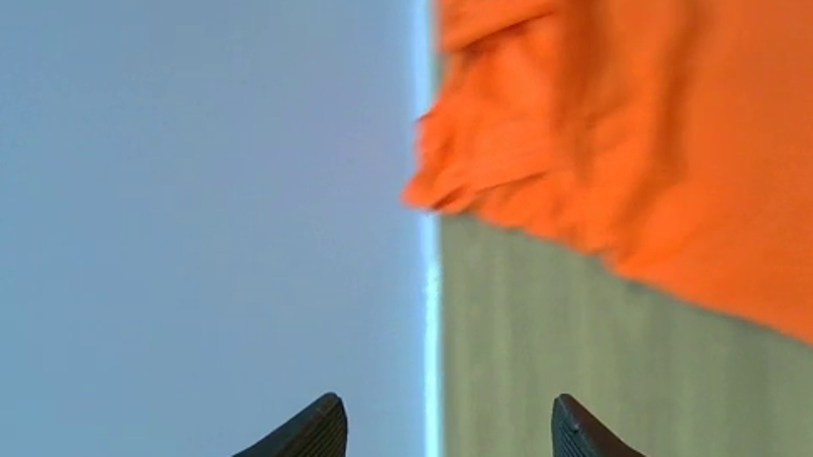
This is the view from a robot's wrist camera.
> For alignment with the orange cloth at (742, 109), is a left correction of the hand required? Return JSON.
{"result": false}
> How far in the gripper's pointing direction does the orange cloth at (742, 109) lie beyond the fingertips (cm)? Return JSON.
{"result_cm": 15.9}
